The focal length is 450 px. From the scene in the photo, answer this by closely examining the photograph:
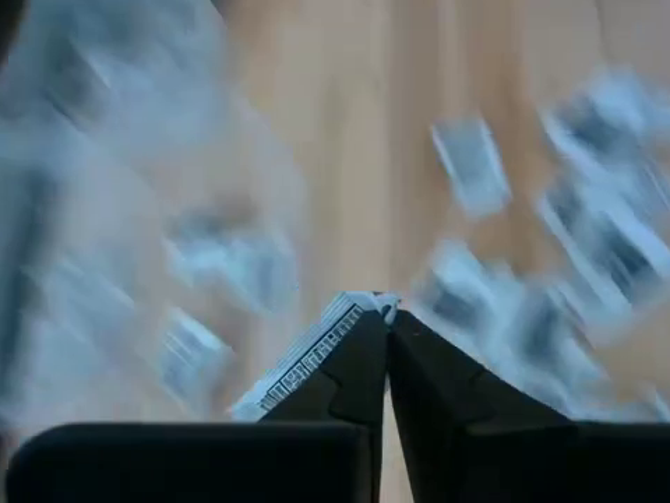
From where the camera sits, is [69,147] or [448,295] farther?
[69,147]

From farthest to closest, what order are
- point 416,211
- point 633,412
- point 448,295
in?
point 416,211, point 448,295, point 633,412

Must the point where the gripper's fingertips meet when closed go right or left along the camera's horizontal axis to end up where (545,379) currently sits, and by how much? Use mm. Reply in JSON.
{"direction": "right", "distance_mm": 86}

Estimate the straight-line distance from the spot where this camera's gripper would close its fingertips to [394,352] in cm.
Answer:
1.8

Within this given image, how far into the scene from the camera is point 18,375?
0.36 m

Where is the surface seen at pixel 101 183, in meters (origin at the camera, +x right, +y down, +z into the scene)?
(-0.195, -0.056, 0.381)

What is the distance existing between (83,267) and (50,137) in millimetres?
141

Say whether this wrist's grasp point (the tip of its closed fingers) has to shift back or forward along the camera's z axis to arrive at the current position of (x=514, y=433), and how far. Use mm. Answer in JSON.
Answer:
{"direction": "back", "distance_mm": 64}

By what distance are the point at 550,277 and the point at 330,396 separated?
0.19m

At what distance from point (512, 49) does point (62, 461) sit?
0.29 metres

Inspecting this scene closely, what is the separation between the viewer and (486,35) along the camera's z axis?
27.3 centimetres

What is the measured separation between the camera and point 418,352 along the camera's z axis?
0.08 metres

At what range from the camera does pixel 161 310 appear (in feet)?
1.04

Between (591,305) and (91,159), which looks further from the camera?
(91,159)

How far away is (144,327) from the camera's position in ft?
1.05

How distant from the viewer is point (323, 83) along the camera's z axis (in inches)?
12.41

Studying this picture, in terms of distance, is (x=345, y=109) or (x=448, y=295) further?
(x=345, y=109)

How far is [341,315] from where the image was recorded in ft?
0.34

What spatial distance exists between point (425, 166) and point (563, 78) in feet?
0.29

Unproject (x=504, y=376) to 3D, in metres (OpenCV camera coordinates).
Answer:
(0.082, 0.060, 0.215)

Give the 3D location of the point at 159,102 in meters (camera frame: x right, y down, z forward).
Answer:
(-0.144, -0.122, 0.375)

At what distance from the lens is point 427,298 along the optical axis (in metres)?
0.24

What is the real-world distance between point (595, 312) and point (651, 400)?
0.04m

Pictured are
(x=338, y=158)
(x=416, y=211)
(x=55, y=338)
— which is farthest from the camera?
(x=55, y=338)

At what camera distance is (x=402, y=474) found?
229 millimetres

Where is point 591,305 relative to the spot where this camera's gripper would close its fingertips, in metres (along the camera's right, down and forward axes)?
(0.109, 0.006, 0.102)

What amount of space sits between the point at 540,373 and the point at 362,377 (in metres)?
0.17
